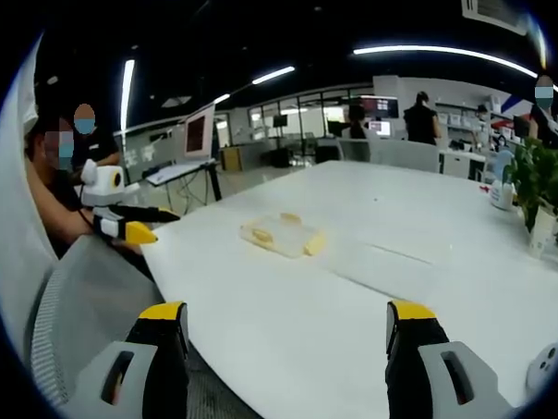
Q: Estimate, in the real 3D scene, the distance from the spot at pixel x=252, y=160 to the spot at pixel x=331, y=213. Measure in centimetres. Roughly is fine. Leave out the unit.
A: 498
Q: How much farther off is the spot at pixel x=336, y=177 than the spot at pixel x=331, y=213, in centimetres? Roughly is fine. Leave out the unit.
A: 35
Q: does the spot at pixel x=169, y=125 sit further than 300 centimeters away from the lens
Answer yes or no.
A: Yes
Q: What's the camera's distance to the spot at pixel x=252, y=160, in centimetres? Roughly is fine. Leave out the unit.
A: 523
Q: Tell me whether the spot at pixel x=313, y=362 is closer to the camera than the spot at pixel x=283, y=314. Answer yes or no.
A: Yes
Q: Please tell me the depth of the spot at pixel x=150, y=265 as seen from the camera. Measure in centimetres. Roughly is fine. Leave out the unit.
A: 37
